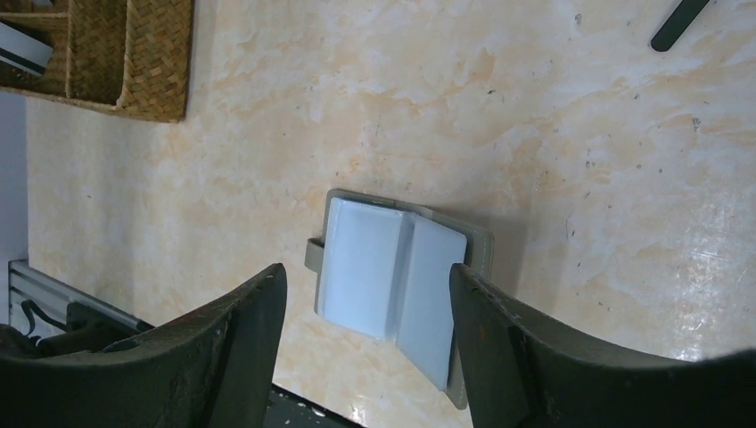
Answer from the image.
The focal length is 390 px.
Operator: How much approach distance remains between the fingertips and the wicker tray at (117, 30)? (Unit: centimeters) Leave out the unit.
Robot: 33.1
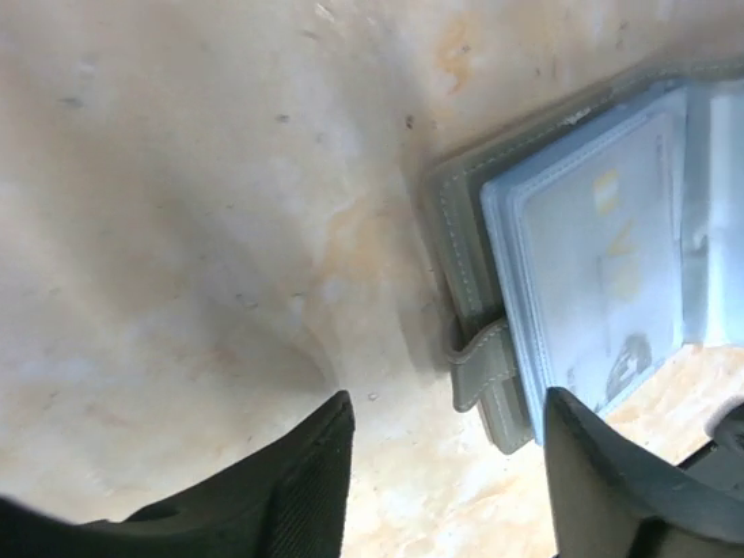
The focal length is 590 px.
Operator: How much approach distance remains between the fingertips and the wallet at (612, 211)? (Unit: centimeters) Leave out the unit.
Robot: 4.1
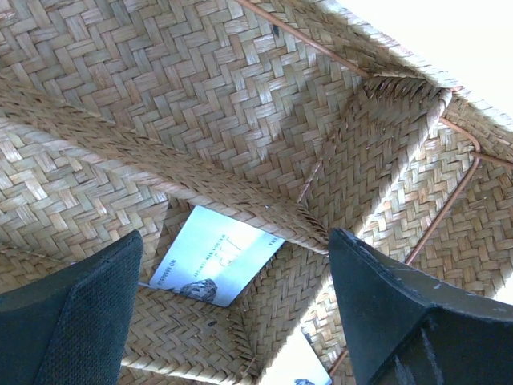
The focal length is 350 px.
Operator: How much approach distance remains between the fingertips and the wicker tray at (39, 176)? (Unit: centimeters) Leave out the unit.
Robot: 3.8
